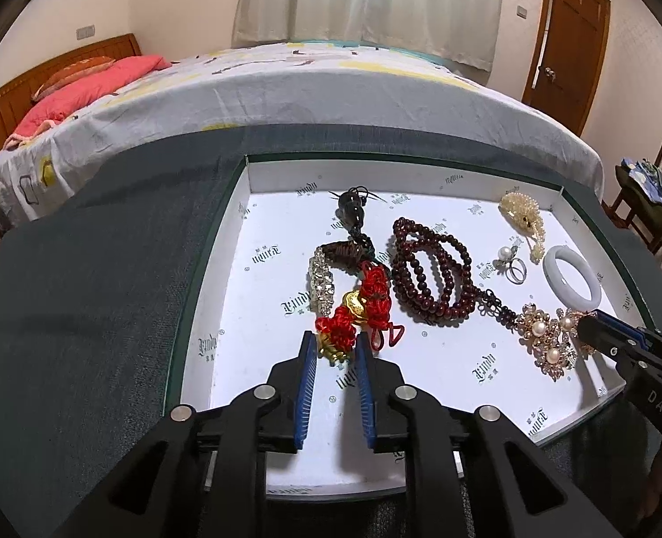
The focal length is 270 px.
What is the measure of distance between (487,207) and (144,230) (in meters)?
0.306

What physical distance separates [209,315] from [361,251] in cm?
9.4

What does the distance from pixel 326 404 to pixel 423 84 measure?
1.473 feet

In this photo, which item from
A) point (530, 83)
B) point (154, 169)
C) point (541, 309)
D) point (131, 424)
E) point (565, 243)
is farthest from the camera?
point (530, 83)

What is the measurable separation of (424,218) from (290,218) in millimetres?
102

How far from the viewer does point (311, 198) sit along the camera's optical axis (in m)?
0.211

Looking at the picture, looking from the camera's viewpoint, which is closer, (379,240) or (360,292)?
(360,292)

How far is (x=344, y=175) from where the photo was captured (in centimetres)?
21.0

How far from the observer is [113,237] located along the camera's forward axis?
18.2 cm

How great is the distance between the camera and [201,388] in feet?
0.336

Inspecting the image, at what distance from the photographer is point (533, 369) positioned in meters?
0.121

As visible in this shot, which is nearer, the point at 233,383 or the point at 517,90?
the point at 233,383

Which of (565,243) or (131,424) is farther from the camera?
(565,243)

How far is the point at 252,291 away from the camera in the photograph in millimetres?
152

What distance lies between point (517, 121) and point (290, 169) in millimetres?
438

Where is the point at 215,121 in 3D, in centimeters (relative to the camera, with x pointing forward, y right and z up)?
(37.9, -19.3, 24.5)

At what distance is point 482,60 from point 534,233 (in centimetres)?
188.8

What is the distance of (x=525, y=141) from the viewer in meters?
0.372

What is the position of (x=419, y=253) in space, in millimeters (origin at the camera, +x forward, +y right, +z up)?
(177, 60, 11)

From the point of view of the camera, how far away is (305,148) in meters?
0.305

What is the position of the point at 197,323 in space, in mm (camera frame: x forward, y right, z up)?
(111, -61, -24)

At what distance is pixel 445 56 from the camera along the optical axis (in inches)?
48.03

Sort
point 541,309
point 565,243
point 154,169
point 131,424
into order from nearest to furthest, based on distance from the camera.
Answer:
point 131,424 < point 541,309 < point 565,243 < point 154,169
